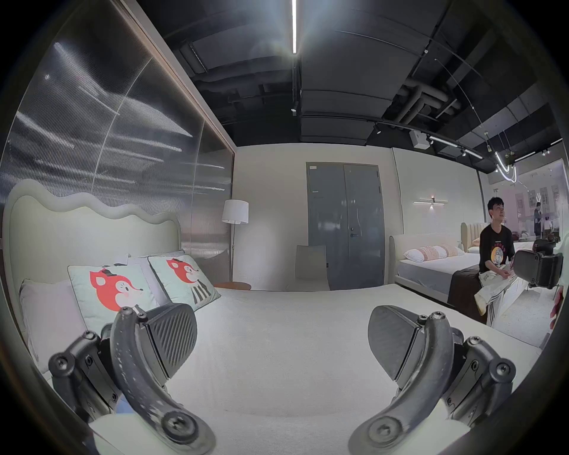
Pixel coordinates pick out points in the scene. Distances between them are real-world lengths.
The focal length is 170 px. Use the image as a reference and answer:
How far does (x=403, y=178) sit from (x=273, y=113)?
9.899ft

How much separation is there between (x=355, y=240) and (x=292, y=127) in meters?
2.535

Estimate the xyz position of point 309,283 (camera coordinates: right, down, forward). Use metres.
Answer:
(0.266, 0.614, 1.757)

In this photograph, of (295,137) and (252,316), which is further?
(295,137)

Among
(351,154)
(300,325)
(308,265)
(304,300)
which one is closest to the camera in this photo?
(300,325)

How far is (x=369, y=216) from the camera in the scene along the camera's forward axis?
2821 millimetres

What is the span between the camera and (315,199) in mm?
2907

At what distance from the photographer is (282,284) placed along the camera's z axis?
2818mm

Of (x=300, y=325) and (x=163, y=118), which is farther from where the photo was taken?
(x=163, y=118)

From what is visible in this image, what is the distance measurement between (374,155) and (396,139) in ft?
2.857

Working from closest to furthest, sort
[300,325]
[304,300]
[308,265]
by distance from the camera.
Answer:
[300,325] < [304,300] < [308,265]

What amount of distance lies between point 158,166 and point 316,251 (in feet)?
6.256

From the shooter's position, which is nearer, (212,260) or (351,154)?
(212,260)

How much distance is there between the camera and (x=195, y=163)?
70.03 inches

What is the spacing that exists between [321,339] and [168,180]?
169.4 cm

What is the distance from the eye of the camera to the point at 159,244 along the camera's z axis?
3.602 feet

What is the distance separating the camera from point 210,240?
7.064ft

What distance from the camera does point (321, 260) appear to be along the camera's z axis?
1953 mm

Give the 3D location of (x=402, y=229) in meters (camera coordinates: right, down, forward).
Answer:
(2.278, 0.041, 2.744)

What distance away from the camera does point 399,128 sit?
2.862m

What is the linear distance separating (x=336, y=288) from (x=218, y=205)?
2424 millimetres

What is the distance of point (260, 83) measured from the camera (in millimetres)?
2160

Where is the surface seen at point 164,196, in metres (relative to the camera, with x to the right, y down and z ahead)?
(-1.085, -0.275, 1.259)
